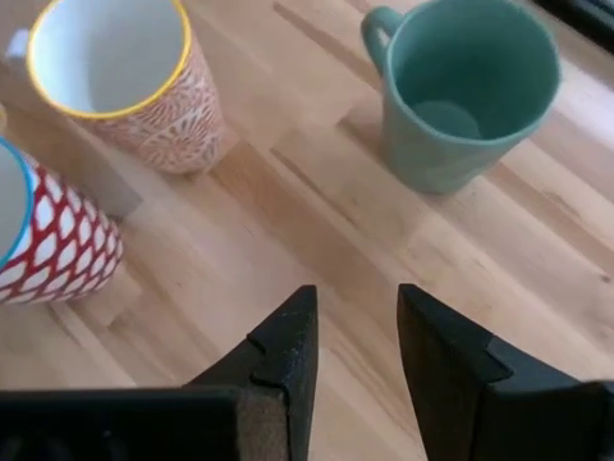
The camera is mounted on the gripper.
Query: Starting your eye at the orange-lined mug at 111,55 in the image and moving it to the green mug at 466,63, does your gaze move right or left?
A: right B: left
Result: A
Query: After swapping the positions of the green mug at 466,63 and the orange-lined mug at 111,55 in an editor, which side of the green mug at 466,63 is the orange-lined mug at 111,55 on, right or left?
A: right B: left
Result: A
